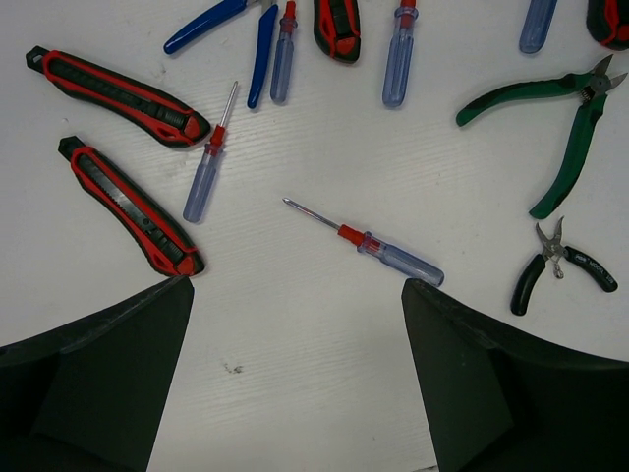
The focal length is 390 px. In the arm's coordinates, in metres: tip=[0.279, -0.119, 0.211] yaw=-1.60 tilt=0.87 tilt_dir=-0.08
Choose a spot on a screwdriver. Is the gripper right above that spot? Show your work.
Screwdriver: at (378, 251)
Going straight down, the gripper lands at: (292, 257)
Offset right in the image ≈ 0.075 m
Offset up in the image ≈ 0.007 m
Image right, in the arm's axes = (cos(yaw), sin(yaw)) = (cos(-1.60), sin(-1.60)) = (-0.029, -1.000)
Image up, in the arm's axes = (-sin(yaw), cos(yaw)) = (1.000, -0.029)
Move = offset right · image right + offset up · image up = 0.075 · (-0.029, -1.000) + 0.007 · (1.000, -0.029) = (0.005, -0.075) m
Target = tip + move = (0.279, -0.119) + (0.005, -0.075) = (0.284, -0.194) m
Distance to move = √(0.005² + (-0.075)²) = 0.075 m
Lined up (within 0.02 m)? 0.075 ≥ 0.02, so no
